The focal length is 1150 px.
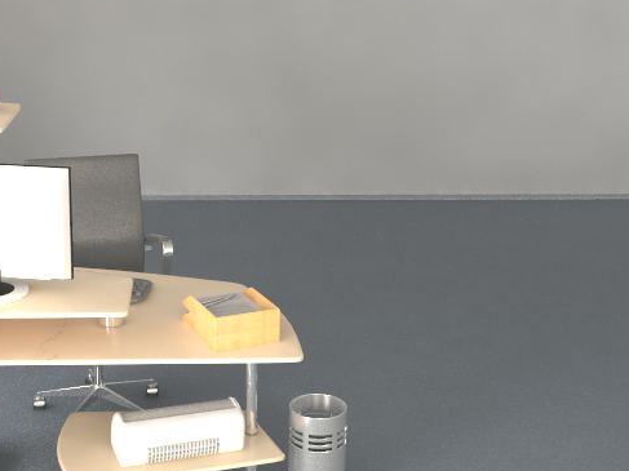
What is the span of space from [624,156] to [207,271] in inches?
135

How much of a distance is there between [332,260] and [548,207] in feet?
6.66

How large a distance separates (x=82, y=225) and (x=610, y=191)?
482 centimetres

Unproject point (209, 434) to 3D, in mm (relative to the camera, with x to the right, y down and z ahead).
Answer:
(-357, 674, 3923)

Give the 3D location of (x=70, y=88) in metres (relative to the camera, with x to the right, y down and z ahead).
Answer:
(-1.70, -1.03, 7.87)

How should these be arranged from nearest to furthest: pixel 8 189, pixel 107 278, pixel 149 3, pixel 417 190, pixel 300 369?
pixel 8 189, pixel 107 278, pixel 300 369, pixel 149 3, pixel 417 190

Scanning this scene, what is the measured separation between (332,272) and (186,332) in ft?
9.62

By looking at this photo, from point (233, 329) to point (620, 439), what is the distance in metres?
1.95

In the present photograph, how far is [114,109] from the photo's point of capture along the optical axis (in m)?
7.94

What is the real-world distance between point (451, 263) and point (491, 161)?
1.62 meters

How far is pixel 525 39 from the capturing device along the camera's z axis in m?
8.09

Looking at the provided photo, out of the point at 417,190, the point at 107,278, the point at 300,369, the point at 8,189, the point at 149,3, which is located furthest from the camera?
the point at 417,190

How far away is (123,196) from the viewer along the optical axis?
4905mm

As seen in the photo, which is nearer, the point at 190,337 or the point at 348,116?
the point at 190,337

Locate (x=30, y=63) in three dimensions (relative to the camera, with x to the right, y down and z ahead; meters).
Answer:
(-1.97, -1.19, 7.79)

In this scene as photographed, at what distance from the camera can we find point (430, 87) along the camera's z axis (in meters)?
8.12

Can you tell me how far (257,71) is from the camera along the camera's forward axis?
796 cm

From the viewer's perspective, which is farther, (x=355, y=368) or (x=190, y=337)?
(x=355, y=368)

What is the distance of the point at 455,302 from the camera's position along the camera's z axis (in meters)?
6.30

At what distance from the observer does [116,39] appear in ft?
25.6

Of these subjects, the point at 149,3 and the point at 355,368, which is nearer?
the point at 355,368

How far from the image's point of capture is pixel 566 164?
839 cm

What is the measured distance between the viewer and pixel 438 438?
4770 mm
